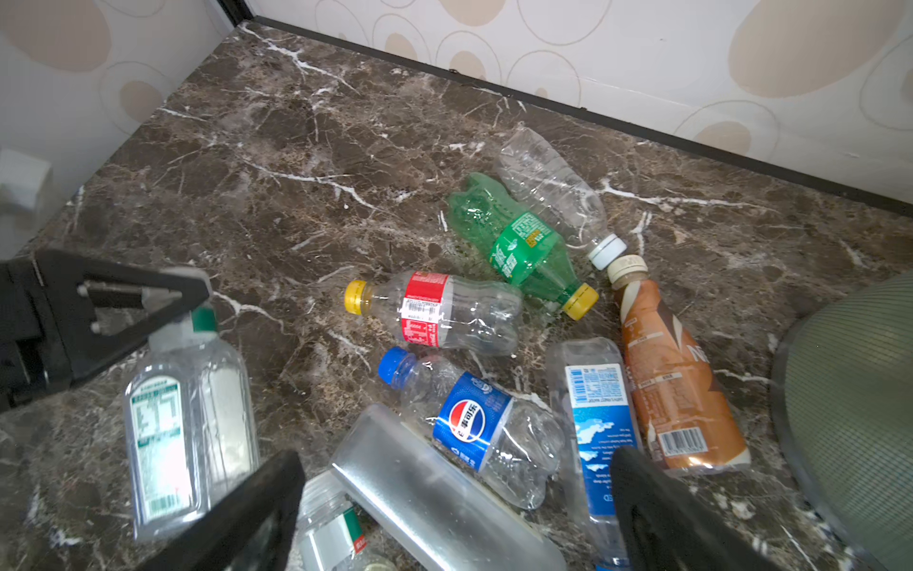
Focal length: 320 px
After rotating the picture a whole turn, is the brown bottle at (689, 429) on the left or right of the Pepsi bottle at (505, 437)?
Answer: Right.
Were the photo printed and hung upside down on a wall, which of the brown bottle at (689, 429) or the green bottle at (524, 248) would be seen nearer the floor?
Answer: The green bottle.
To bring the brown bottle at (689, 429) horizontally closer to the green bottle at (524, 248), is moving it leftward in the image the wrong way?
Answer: No.
